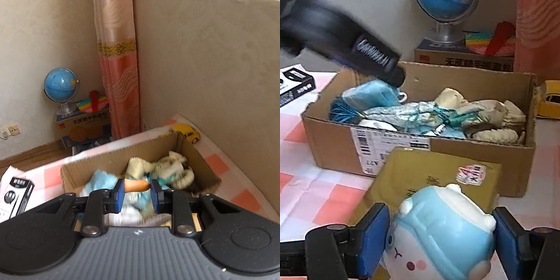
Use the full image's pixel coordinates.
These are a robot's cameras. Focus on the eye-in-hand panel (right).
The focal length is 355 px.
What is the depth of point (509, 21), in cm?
124.0
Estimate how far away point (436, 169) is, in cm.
27.8
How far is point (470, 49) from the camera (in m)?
1.11
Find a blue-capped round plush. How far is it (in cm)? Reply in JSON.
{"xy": [442, 245], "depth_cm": 11.6}
